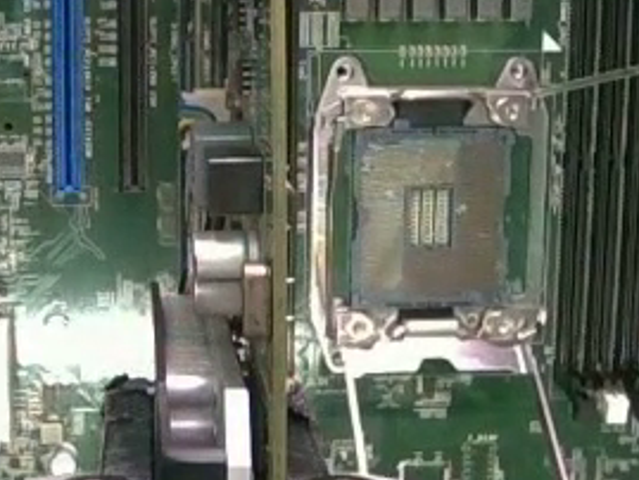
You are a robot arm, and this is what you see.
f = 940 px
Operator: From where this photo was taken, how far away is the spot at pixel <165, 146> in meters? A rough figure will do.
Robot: 0.29
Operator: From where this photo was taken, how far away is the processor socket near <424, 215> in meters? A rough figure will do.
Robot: 0.31
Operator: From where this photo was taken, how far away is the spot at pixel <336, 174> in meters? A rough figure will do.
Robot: 0.31
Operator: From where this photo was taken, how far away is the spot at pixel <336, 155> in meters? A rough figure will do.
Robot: 0.30
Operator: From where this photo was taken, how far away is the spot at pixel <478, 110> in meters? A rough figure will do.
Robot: 0.31
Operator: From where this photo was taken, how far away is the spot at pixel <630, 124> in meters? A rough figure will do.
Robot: 0.32
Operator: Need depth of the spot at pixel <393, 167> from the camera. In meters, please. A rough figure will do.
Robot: 0.31
